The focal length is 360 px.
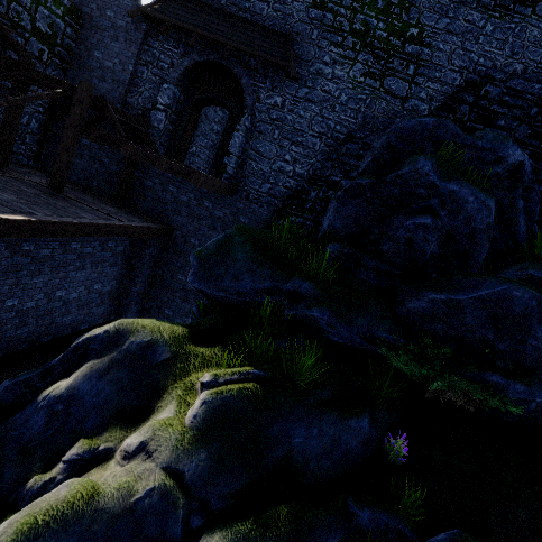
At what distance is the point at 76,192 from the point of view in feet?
43.4

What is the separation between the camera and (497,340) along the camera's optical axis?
6925 mm

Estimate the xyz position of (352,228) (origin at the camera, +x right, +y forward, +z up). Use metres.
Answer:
(2.22, 9.49, 1.14)

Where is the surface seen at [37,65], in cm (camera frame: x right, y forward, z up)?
(-809, 1341, 717)

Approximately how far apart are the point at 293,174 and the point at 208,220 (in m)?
3.62

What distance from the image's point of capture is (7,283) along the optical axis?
9121 millimetres

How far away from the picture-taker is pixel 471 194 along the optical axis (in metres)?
8.09

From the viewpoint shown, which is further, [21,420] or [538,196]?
[538,196]

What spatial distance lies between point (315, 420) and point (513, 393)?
12.8 feet

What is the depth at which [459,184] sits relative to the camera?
27.2ft

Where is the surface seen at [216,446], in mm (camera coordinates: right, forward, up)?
(-814, 5502, -2659)

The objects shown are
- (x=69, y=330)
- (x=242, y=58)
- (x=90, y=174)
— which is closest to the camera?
(x=69, y=330)

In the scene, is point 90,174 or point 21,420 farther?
point 90,174

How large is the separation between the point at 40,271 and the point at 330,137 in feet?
31.8

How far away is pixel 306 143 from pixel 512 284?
8343 mm

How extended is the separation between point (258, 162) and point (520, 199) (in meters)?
8.48

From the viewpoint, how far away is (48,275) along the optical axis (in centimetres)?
1022

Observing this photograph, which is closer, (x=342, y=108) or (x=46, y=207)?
(x=46, y=207)

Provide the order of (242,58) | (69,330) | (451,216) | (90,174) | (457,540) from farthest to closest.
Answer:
(90,174)
(242,58)
(69,330)
(451,216)
(457,540)

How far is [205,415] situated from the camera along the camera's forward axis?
18.6 feet

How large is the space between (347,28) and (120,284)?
11.9 metres

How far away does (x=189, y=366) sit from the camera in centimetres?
672

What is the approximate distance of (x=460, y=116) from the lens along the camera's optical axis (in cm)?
1130
